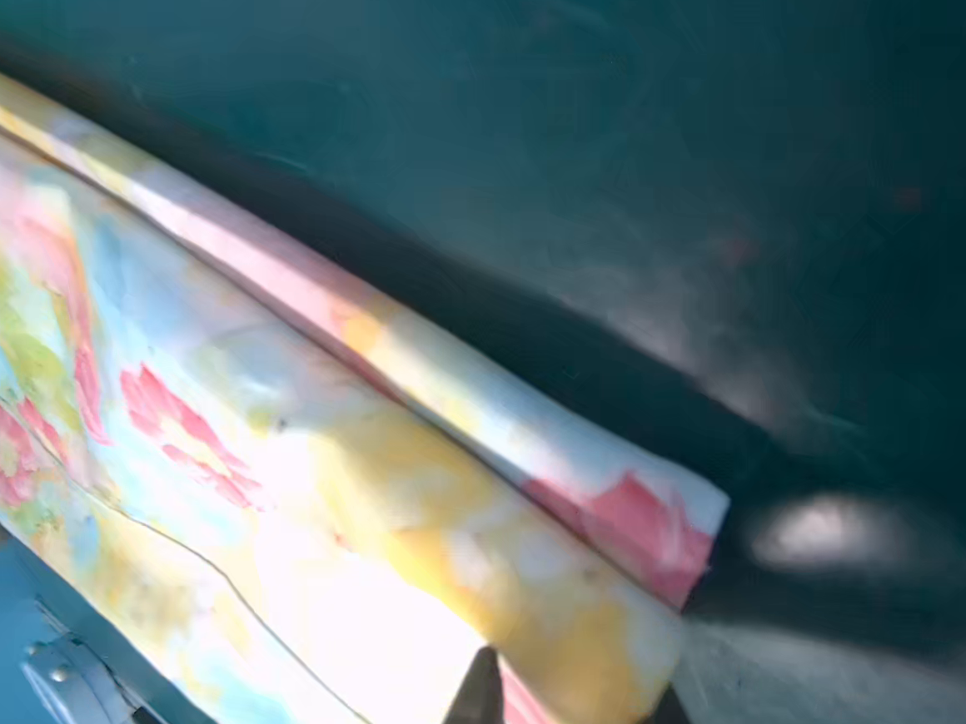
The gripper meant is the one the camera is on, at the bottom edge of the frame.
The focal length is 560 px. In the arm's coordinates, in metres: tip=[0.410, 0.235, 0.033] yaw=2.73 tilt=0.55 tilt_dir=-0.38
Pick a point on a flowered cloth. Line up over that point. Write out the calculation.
Flowered cloth: pixel (150, 484)
Spot straight below the gripper: (544, 677)
Gap right in the image ≈ -0.149 m
Gap up in the image ≈ -0.028 m (as if seen from straight overhead; perspective puts the point's pixel above the landing spot)
Image right, in the arm's axes = (cos(yaw), sin(yaw)) = (cos(2.73), sin(2.73)) = (-0.916, 0.400)
Image up, in the arm's axes = (-sin(yaw), cos(yaw)) = (-0.400, -0.916)
Move = gap right × image right + gap up × image up = -0.149 × (-0.916, 0.400) + (-0.028) × (-0.400, -0.916) = (0.148, -0.034) m
Goal = tip + move = (0.410, 0.235) + (0.148, -0.034) = (0.558, 0.201) m
Length of the move = √(0.148² + (-0.034)²) = 0.152 m
Lined up before the move (within 0.02 m)? 0.152 ≥ 0.02, so no
